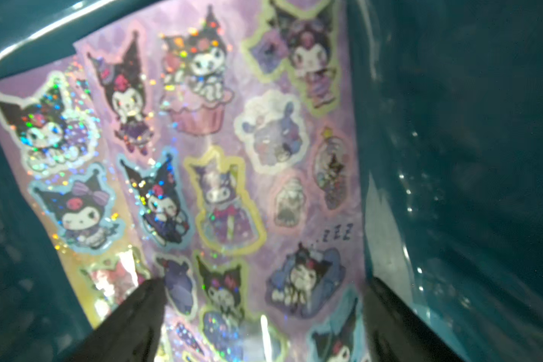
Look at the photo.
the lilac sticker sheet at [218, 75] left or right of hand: left
